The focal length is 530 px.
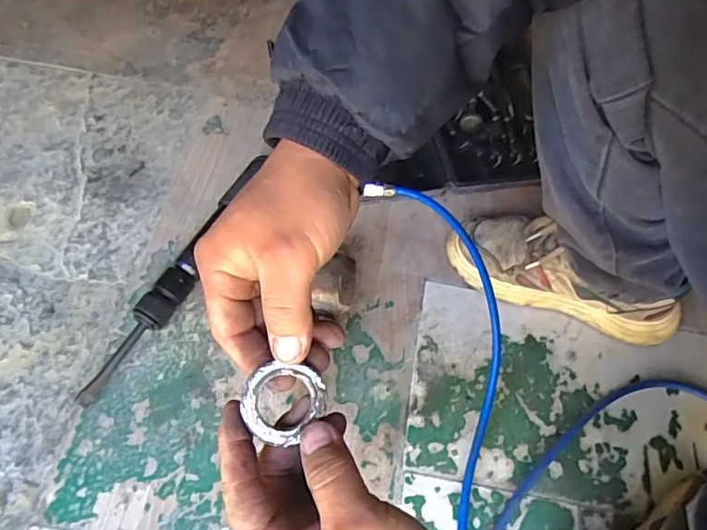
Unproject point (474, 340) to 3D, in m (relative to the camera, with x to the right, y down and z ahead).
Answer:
(0.151, 0.093, 0.660)

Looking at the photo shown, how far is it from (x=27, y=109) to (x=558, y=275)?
802 millimetres

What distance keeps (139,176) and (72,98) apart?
0.204 meters

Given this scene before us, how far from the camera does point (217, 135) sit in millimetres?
788

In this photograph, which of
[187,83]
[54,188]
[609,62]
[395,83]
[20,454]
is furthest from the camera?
[187,83]

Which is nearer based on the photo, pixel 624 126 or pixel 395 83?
pixel 395 83

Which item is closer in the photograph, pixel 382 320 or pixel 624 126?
pixel 624 126

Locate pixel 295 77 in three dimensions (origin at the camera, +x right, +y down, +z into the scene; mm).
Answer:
(-32, -104, 293)

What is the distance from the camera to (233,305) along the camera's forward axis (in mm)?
294

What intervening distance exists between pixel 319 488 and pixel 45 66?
2.902ft

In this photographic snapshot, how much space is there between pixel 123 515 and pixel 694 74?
1.992ft

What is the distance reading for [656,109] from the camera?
0.340 m

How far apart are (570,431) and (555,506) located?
0.286ft

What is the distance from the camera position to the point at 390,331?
2.167 feet

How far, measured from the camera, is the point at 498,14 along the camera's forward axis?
11.57 inches

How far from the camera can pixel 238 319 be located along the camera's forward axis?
0.297m

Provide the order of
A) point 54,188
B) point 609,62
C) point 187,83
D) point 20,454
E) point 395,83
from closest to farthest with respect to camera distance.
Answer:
point 395,83 < point 609,62 < point 20,454 < point 54,188 < point 187,83

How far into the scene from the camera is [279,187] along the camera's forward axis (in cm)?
28.3

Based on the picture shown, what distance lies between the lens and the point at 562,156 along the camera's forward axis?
0.455m

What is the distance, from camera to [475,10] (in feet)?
0.959

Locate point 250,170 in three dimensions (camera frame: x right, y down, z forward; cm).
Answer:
(-13.8, -12.8, 71.2)

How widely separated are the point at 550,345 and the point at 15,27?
3.274 feet

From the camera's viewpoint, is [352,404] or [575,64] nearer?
[575,64]
